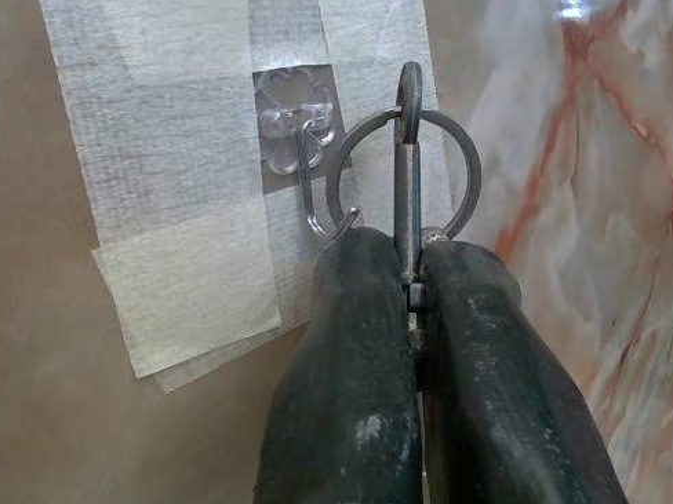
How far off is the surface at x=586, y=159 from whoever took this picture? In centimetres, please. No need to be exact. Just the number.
21

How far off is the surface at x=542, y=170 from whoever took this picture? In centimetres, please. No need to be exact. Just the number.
19

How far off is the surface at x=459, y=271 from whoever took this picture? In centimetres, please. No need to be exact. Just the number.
8

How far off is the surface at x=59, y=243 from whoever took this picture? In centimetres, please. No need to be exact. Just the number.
9

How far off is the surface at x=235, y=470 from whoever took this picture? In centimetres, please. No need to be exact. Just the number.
13

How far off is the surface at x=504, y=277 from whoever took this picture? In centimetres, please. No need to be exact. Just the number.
9

